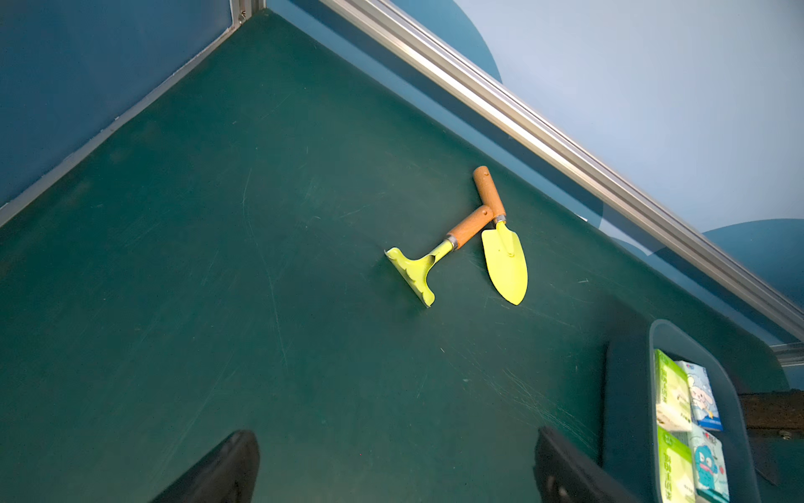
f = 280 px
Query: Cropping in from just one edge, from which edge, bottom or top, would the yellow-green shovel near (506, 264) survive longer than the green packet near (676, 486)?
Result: Bottom.
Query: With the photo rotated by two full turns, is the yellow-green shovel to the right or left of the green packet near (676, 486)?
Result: Left.
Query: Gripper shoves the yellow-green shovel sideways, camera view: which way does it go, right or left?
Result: Right.
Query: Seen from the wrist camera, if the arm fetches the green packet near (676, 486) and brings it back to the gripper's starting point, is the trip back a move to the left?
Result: Yes.
